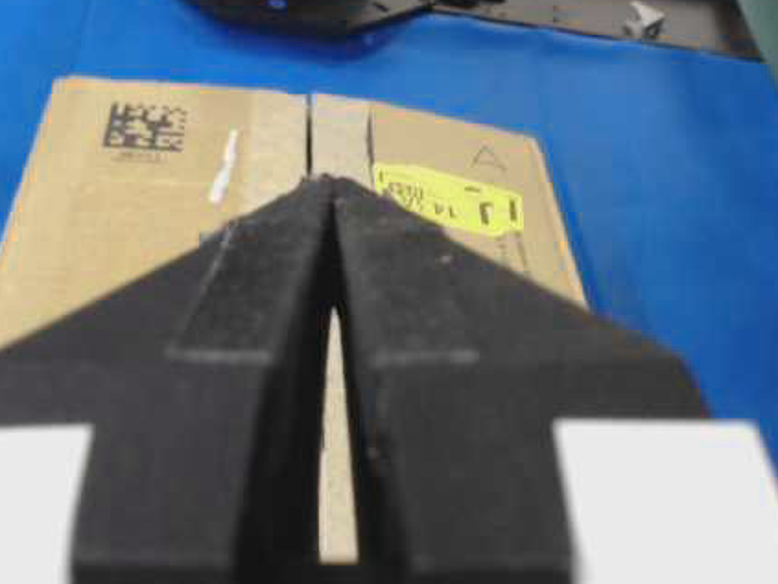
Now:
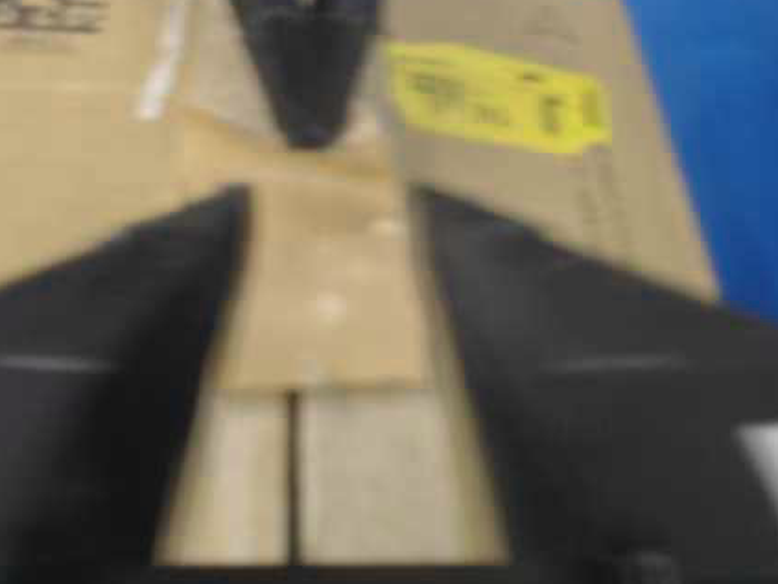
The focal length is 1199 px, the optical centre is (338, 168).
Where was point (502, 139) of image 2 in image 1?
[450, 225]
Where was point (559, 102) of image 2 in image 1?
[491, 205]
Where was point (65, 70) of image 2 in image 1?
[158, 173]
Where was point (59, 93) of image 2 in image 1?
[155, 185]
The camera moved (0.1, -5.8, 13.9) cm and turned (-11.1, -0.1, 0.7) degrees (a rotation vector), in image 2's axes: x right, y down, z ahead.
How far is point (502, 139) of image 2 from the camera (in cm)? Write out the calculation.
Match in image 1: (450, 225)
Lens distortion: small
With the camera's turn undone = (450, 225) rotated by (11.1, 0.1, -0.7) degrees = (452, -10)
Disparity in y = -10 - 139 = -149 px
Pixels from centre = -10 - 168 = -178 px
Depth = (focal length · move down - pixels from centre · move ahead) / disparity = (1199 · (-5.8) - (-178) · 13.9) / (-149) = (-6954.2 - (-2474.2)) / (-149) = -4480 / (-149) = 30.1 cm
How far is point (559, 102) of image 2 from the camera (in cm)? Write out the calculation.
Match in image 1: (491, 205)
Lens distortion: small
With the camera's turn undone = (491, 205) rotated by (11.1, 0.1, -0.7) degrees = (494, -31)
Disparity in y = -31 - 102 = -133 px
Pixels from centre = -31 - 168 = -199 px
Depth = (focal length · move down - pixels from centre · move ahead) / disparity = (1199 · (-5.8) - (-199) · 13.9) / (-133) = (-6954.2 - (-2766.1)) / (-133) = -4188.1 / (-133) = 31.5 cm
